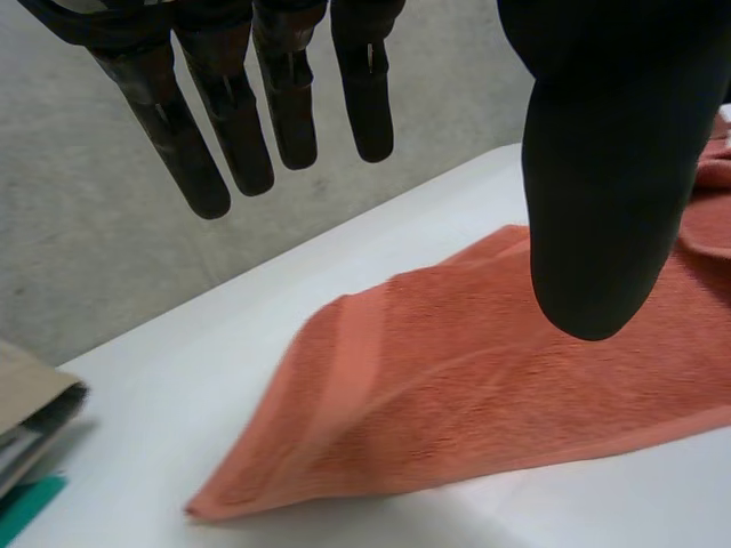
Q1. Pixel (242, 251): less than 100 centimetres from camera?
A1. yes

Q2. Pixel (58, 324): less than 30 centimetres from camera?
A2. no

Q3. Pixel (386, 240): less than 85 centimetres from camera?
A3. yes

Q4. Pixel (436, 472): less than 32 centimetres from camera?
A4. yes

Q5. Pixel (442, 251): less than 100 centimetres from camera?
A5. yes

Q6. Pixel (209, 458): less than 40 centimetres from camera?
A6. yes

